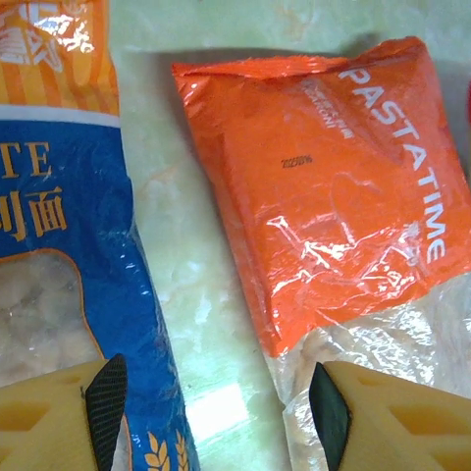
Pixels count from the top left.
- The orange bag at 333,196 would linger in the frame longest under a pan in which direction, left or right?
A. right
B. left
- A.
- If you covered the half of the photo that doesn't show the part of the orange bag at 333,196, which half would stay visible, left or right?
A. left
B. right
- B.
